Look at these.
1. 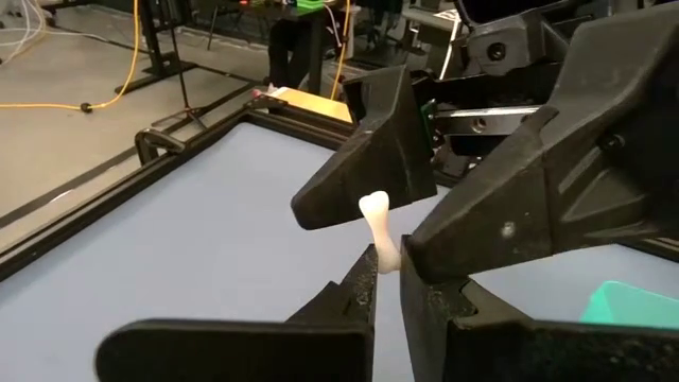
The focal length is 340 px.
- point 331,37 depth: 2274 millimeters
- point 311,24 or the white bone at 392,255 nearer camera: the white bone at 392,255
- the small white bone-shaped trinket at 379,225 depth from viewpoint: 101 millimeters
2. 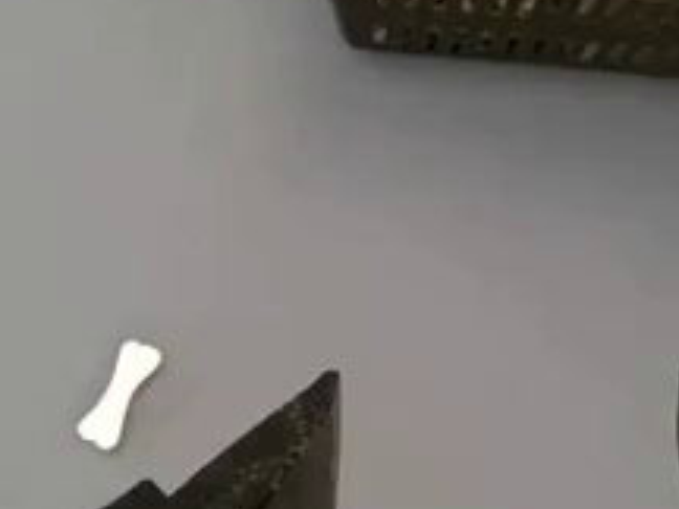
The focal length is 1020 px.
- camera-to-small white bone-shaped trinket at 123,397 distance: 235 millimeters
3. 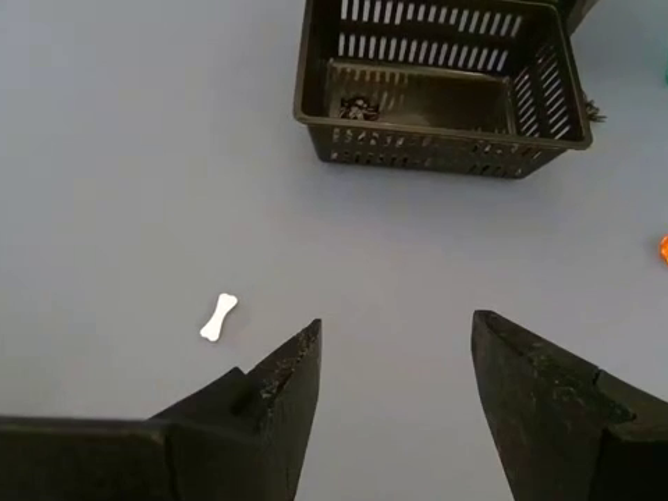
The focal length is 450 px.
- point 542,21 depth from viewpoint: 278 millimeters
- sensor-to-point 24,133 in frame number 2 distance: 265 millimeters
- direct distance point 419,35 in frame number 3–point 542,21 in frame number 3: 76 millimeters
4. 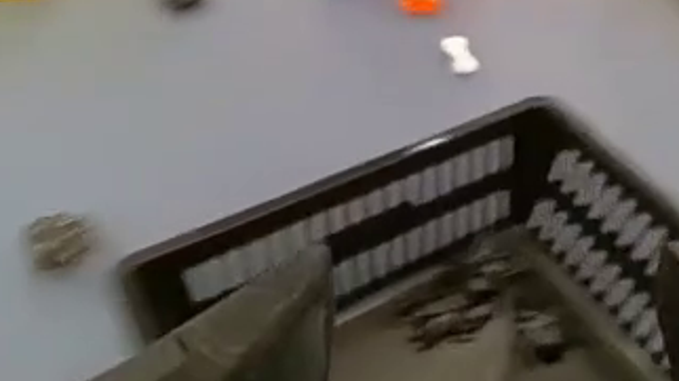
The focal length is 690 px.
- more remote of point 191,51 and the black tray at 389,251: point 191,51
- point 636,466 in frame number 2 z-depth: 235 millimeters
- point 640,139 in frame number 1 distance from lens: 85 millimeters
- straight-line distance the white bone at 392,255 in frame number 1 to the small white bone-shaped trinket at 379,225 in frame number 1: 9 millimeters
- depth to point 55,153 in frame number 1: 1982 millimeters
